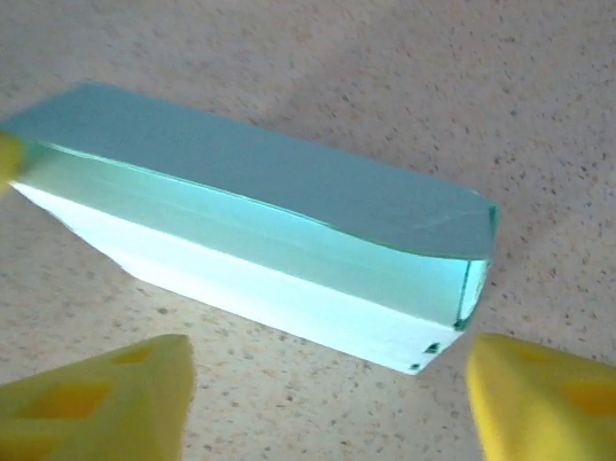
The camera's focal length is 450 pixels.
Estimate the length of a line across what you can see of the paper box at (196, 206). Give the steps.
Real span ≈ 14.8 cm
Opposite edges: (25, 153), (479, 294)
Span in the image = √((479 − 25)² + (294 − 153)²) = 475 px
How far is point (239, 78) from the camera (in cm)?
29.5
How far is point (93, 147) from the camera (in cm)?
13.0
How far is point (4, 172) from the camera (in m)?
0.135
